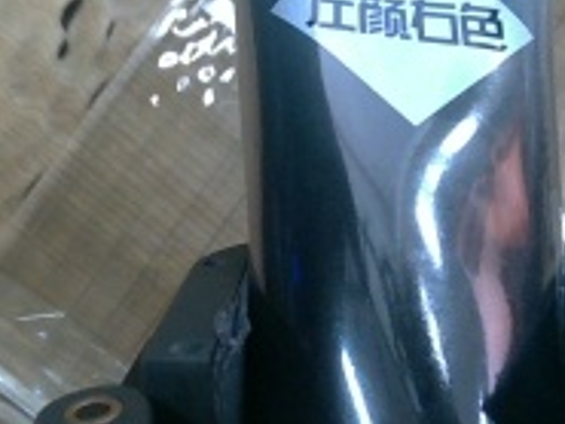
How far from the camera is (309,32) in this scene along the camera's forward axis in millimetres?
79

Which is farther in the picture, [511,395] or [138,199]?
[138,199]

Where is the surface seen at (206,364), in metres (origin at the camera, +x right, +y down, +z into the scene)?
(-0.008, 0.016, 0.070)

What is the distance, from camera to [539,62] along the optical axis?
81mm

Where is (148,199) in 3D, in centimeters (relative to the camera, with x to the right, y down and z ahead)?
(-3.6, -0.3, 18.8)

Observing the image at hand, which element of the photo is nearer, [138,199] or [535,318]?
[535,318]

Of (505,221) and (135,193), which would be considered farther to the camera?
(135,193)

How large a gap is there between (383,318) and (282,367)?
0.54 inches

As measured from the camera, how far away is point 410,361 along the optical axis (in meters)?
0.07

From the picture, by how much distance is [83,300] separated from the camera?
0.19 meters

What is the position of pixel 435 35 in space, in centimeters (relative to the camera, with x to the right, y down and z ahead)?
(1.8, -2.1, 7.8)

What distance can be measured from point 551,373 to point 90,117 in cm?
14.9

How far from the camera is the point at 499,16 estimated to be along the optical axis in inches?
3.11

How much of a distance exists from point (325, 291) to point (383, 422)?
0.054 feet

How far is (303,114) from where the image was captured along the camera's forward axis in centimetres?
7.9

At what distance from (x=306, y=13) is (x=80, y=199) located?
12.8cm

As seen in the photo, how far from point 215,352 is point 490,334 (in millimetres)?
32

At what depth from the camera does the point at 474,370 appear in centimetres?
7.4

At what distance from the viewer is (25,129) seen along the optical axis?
17.3cm

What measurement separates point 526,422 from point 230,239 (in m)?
0.12

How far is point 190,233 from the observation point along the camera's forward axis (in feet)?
0.61
